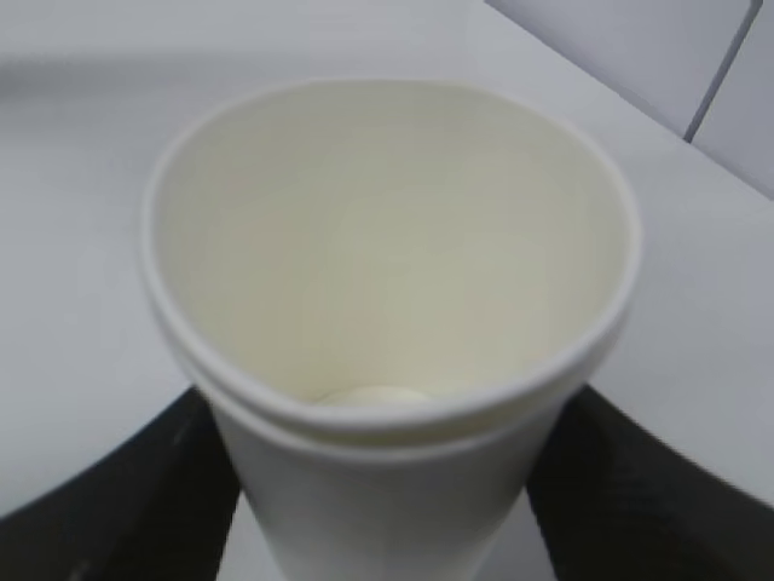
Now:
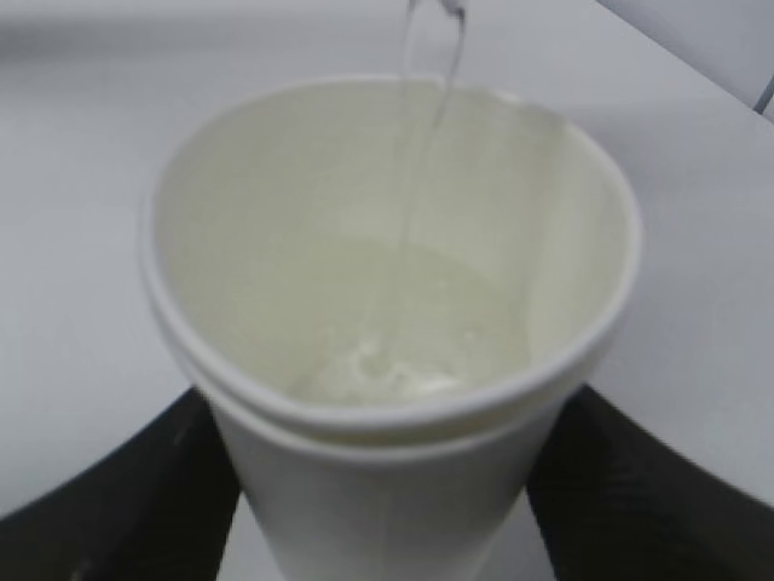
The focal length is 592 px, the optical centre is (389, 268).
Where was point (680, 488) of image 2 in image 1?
on the gripper
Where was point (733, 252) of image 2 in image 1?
[660, 271]
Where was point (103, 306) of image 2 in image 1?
[49, 335]
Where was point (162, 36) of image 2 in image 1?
[118, 72]
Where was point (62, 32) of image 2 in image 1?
[17, 68]
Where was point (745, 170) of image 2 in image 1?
[674, 194]
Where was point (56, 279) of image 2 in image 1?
[2, 309]
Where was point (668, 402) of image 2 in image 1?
hidden
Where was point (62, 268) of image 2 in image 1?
[9, 298]
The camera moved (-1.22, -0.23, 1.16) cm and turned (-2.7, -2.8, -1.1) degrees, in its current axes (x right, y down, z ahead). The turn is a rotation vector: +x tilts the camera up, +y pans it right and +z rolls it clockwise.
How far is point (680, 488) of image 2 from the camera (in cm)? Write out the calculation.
In image 1: it moves with the camera, so can't triangulate
Depth ≈ 7.5 cm
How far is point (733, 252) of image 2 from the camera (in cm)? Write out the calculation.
In image 1: (660, 271)
Lens distortion: small
Without the rotation = (660, 271) rotated by (2.7, 2.8, 1.1) degrees = (696, 248)
Parallax in x = 696 - 733 = -37 px
Pixels from centre = 696 - 389 = 307 px
Depth = (focal length * move right - pixels from centre * move ahead) / parallax = (592 * (-1.22) - 307 * 1.16) / (-37) = (-722.24 - 356.12) / (-37) = -1078.36 / (-37) = 29.1 cm
